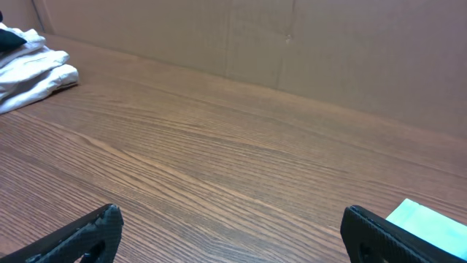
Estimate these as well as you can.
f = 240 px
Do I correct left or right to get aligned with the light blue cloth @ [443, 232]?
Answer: Right.
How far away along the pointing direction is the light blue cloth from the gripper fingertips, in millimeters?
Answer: ~149 millimetres.
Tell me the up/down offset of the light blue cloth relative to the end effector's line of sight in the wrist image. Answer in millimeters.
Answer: 172 millimetres down.
